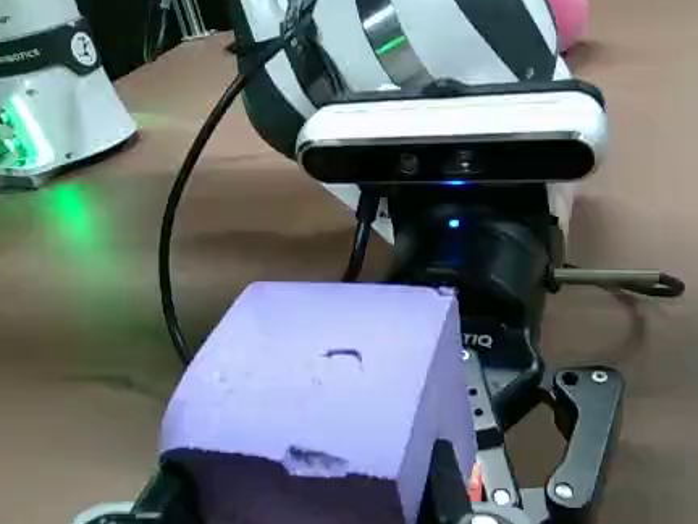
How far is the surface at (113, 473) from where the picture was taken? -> 12.1 in.
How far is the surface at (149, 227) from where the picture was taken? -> 21.5 in.
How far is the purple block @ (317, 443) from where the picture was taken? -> 4.8 in.
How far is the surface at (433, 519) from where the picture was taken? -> 4.6 in.
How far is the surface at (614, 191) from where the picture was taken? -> 17.2 in.
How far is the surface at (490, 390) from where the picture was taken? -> 9.0 in.
